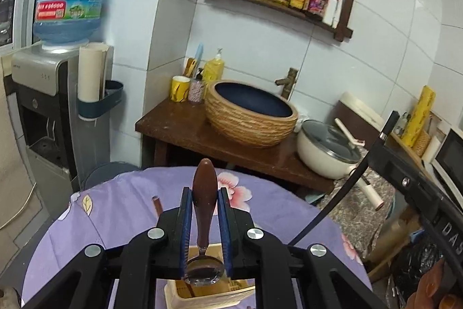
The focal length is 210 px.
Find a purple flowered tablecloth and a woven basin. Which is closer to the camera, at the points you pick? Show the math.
Purple flowered tablecloth: at (123, 209), depth ~ 41.8 cm
Woven basin: at (251, 114), depth ~ 66.4 cm
Comparison: 41.8 < 66.4
Closer to the camera: purple flowered tablecloth
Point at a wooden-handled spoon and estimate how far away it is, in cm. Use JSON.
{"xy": [204, 199], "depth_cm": 11.5}
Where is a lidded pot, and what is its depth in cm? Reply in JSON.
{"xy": [326, 148], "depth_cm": 63.5}
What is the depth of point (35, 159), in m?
0.694
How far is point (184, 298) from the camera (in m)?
0.186
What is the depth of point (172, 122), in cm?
80.5
